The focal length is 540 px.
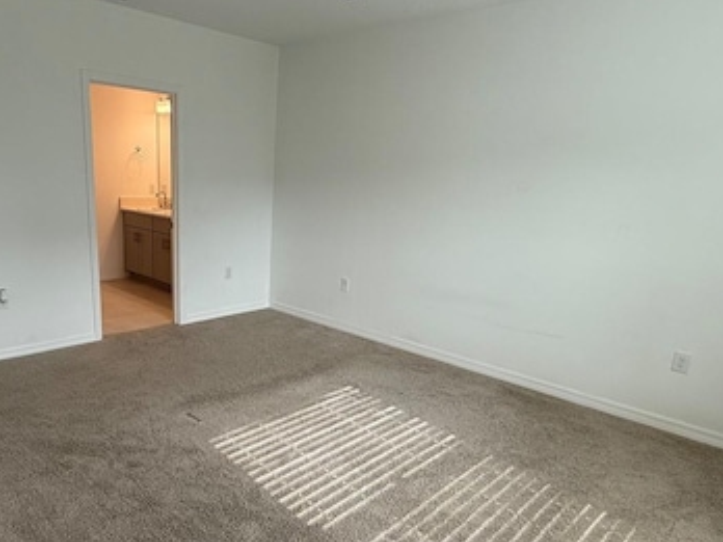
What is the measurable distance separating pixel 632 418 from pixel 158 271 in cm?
438

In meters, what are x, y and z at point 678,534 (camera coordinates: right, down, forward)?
(1.25, 1.08, 2.30)

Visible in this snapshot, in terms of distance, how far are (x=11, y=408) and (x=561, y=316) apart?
10.9 ft

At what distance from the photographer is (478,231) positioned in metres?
3.87

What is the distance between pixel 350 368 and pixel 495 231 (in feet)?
4.46

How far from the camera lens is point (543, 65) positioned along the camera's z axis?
3519mm

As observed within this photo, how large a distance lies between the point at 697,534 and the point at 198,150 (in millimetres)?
3986

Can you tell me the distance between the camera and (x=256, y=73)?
4722 mm

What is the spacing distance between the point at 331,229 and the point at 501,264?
152cm

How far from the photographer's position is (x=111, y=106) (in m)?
5.60

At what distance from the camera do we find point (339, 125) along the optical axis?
4.50 m

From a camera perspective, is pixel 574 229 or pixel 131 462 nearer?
pixel 131 462

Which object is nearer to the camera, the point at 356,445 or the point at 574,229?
the point at 356,445

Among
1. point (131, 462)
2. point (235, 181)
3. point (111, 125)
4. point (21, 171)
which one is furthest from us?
point (111, 125)

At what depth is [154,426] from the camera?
8.84ft

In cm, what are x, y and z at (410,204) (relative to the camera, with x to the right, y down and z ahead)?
(33, -48, 418)

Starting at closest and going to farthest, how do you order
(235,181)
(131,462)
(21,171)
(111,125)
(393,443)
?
1. (131,462)
2. (393,443)
3. (21,171)
4. (235,181)
5. (111,125)

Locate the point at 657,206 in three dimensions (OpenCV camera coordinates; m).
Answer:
(1.56, -0.33, 3.20)

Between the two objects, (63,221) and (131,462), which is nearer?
(131,462)

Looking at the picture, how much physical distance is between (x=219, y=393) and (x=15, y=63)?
245 cm

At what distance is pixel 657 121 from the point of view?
3168 mm

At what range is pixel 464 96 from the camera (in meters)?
3.85

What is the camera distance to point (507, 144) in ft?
12.1
